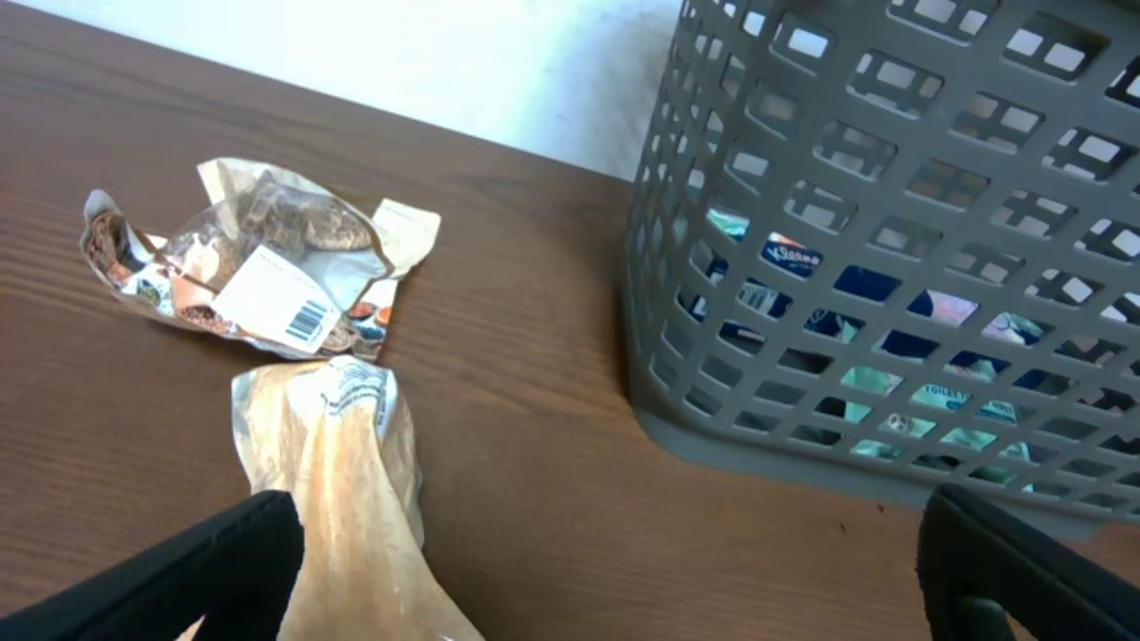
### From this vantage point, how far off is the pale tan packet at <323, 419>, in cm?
21.5 cm.

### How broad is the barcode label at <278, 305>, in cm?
4.9 cm.

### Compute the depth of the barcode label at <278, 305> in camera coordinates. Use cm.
27.2 cm.

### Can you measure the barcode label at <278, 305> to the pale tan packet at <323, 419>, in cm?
8.6 cm.

